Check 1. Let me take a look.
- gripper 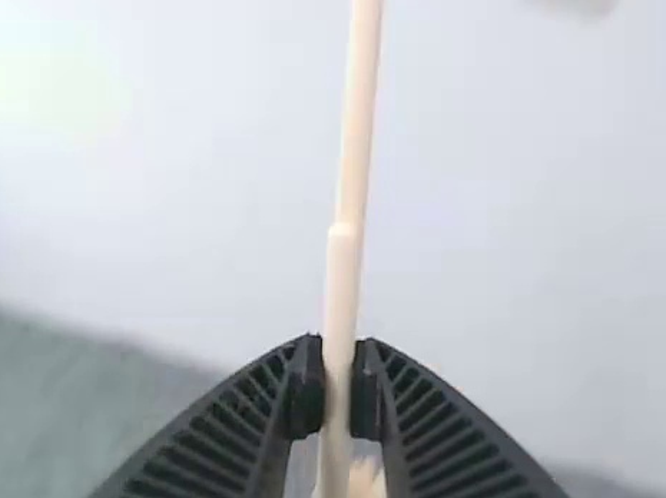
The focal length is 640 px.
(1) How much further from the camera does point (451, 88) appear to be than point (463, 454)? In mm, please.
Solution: 334 mm
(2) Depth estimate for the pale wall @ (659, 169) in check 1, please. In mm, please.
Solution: 407 mm
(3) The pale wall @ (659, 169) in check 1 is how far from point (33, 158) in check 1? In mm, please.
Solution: 488 mm
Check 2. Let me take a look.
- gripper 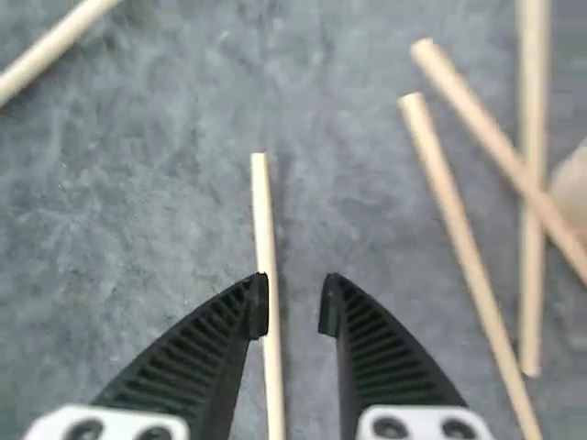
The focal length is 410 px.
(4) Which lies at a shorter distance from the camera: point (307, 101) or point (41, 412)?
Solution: point (307, 101)
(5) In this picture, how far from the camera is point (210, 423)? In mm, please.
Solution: 80 mm
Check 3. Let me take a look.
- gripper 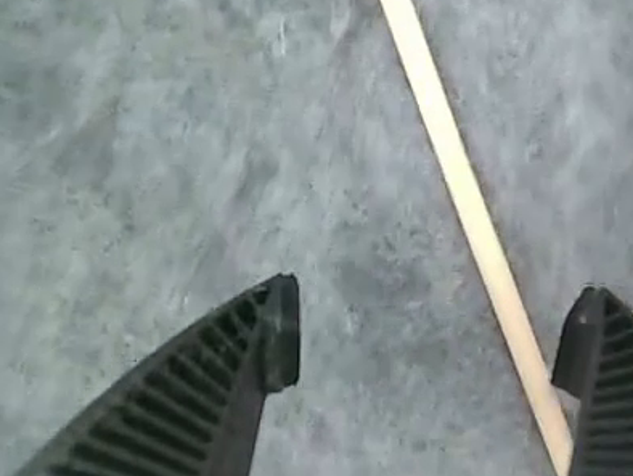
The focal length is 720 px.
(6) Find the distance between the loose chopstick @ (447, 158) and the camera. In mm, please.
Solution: 146 mm
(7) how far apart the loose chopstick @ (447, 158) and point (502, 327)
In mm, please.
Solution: 37 mm
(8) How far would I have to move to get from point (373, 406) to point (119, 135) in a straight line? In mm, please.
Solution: 76 mm
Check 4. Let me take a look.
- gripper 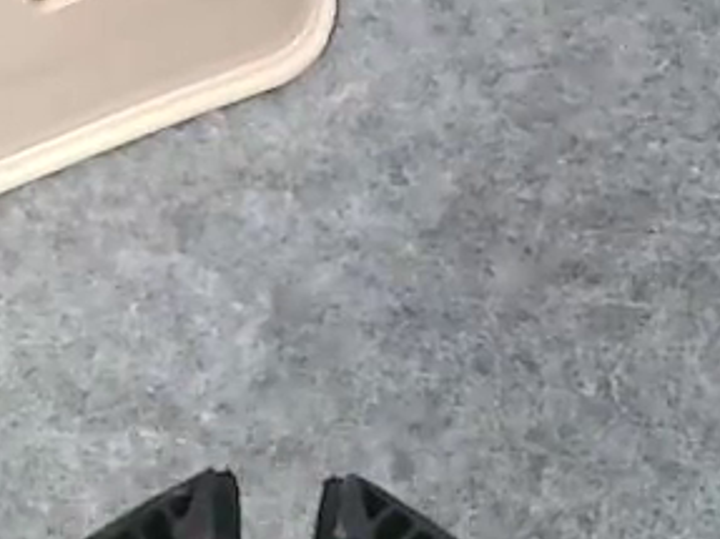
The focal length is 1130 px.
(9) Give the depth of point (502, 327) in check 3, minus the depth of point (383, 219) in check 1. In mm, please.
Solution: -339 mm
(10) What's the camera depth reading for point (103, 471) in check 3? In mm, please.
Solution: 90 mm
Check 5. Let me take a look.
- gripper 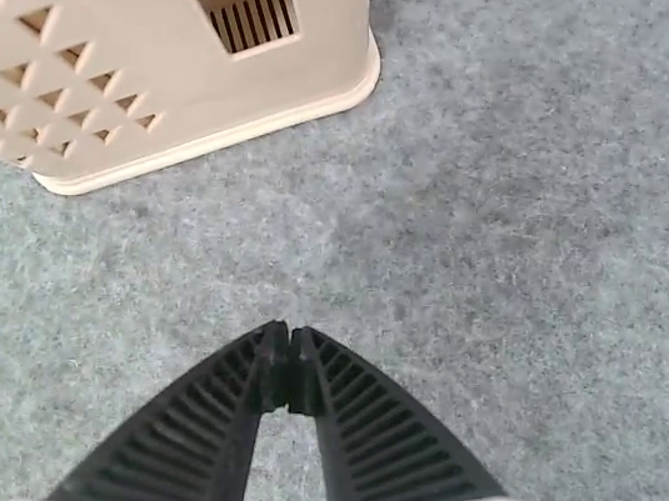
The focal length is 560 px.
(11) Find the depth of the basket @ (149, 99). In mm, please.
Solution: 183 mm
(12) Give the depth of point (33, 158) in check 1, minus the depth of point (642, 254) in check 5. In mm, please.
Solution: 362 mm
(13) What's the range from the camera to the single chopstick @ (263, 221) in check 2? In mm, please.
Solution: 139 mm
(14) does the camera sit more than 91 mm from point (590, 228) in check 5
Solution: yes
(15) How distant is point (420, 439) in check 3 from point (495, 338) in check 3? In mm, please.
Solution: 27 mm
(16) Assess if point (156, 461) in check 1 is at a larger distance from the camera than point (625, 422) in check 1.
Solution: no
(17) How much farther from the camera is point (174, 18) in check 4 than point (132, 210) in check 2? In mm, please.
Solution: 60 mm
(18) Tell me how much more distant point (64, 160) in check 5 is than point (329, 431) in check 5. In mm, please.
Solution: 108 mm
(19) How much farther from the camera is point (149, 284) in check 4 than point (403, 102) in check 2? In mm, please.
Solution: 90 mm
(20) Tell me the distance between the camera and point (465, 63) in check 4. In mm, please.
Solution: 230 mm
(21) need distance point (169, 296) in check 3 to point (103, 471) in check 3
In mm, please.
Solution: 62 mm
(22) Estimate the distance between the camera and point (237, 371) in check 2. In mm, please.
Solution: 102 mm
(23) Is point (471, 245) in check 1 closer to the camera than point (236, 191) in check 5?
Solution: no
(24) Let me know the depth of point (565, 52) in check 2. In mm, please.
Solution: 133 mm
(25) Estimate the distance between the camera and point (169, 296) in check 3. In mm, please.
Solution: 149 mm
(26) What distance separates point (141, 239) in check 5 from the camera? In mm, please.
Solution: 219 mm
